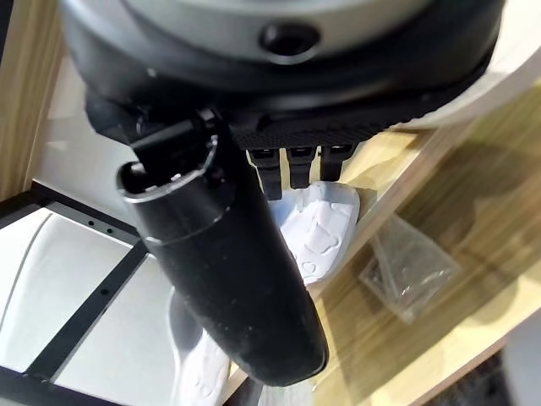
How far into the scene is pixel (191, 266), counting from the camera, in cm?
around 6.3 centimeters

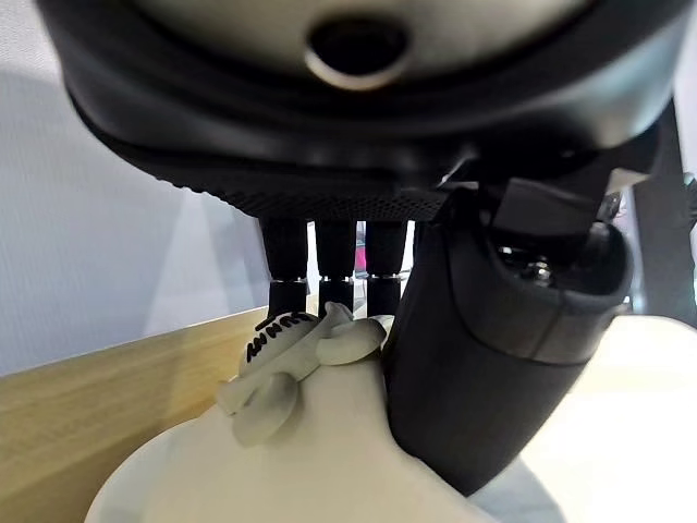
How far into the scene is pixel (229, 184), counting from the camera, in cm?
around 6.7 centimeters

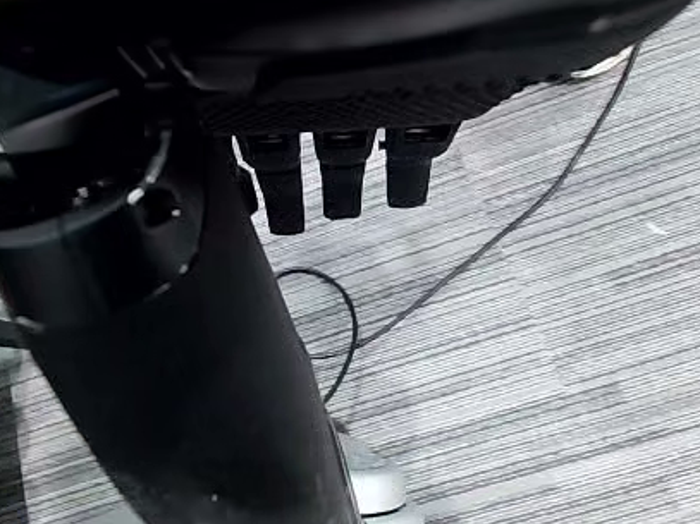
How far into the scene is pixel (628, 445), counting from the camera, in cm?
around 55.2 centimeters

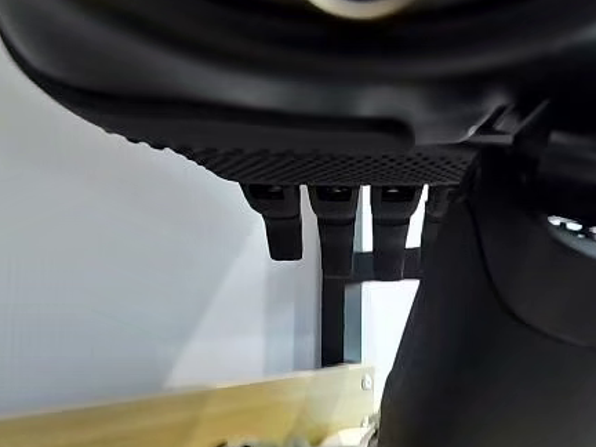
How far into the scene is pixel (449, 76), counting from the camera, in cm?
around 4.7 centimeters

